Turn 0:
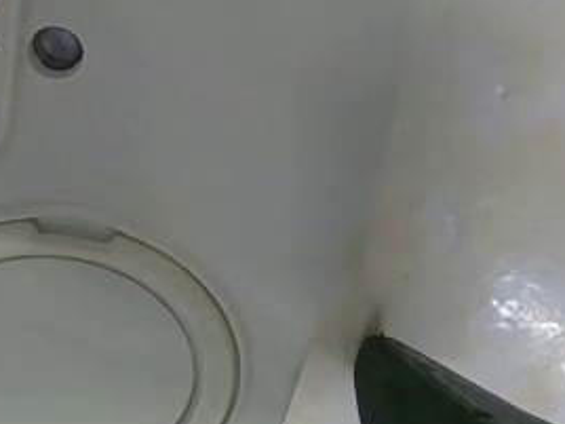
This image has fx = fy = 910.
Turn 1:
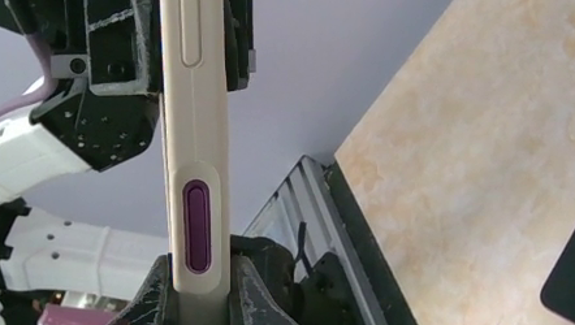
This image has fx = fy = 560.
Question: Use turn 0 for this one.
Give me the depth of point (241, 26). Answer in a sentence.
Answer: The depth of point (241, 26) is 116 millimeters.

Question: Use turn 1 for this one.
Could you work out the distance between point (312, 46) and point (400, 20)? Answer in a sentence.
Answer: Point (312, 46) and point (400, 20) are 115 millimeters apart.

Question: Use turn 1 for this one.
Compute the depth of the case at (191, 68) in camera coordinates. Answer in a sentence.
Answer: The range from the camera to the case at (191, 68) is 107 millimeters.

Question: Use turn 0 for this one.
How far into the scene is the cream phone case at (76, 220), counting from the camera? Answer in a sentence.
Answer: The range from the camera to the cream phone case at (76, 220) is 126 millimeters.

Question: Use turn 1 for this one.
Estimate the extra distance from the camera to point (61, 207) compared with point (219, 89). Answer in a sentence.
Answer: Along the optical axis, point (61, 207) is offset behind point (219, 89) by 679 millimeters.

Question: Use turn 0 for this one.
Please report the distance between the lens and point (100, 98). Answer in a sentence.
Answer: Point (100, 98) sits 117 millimeters from the camera.

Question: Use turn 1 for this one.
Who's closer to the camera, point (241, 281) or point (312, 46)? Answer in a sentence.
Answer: Of point (241, 281) and point (312, 46), the camera is closer to point (241, 281).

